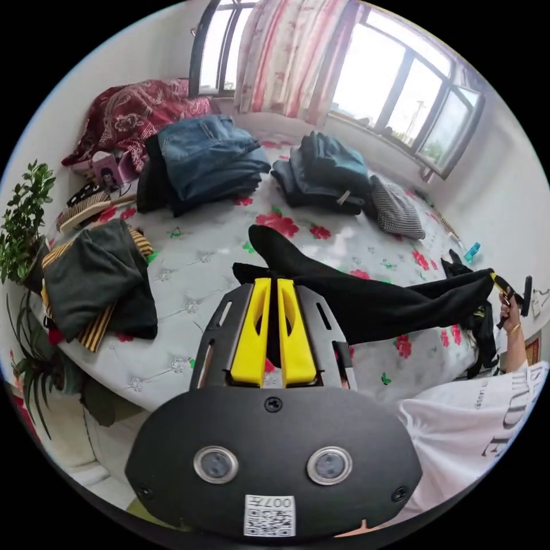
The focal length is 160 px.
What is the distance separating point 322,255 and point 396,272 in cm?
31.6

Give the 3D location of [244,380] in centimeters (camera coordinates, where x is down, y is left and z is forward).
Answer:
(4.3, 1.4, 6.0)

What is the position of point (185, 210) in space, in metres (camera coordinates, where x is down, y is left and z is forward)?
(-0.221, 0.293, 0.440)

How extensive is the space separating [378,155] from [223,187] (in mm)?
1719

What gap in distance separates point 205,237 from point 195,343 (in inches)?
11.34

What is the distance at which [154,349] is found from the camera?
258mm

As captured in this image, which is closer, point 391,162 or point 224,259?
point 224,259

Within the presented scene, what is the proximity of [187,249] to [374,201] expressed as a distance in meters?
0.76

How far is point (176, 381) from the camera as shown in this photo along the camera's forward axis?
0.24 metres

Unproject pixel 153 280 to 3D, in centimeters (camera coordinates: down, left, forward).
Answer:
(0.2, 30.7, 33.1)

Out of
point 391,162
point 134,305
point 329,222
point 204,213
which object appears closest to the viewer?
point 134,305

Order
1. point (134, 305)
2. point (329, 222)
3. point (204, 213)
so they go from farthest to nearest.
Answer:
point (329, 222)
point (204, 213)
point (134, 305)

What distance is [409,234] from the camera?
62.7cm

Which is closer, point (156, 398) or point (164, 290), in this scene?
point (156, 398)

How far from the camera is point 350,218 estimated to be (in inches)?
24.05

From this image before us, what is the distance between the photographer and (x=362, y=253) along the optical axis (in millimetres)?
512

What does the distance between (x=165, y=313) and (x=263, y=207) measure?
0.46m

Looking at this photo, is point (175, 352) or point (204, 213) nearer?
point (175, 352)

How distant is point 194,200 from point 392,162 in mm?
1934

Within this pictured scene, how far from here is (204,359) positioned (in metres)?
0.07

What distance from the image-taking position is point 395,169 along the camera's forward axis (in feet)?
4.00

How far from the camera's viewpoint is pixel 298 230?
0.51m

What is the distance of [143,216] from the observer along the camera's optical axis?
42.4 cm
